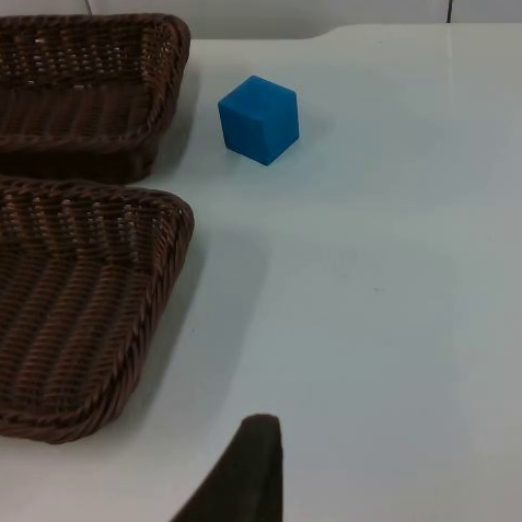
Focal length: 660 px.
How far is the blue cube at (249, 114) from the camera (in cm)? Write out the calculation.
True span ≈ 7.6 cm
Endpoints: (220, 101), (298, 136)
Span in the image = √((298 − 220)² + (136 − 101)²) = 85 px
Depth = focal length × true span ÷ span in the image = 660 × 7.6 ÷ 85 = 59.0 cm
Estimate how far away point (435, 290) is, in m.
0.487
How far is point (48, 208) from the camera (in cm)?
49.3
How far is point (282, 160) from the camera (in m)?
0.591
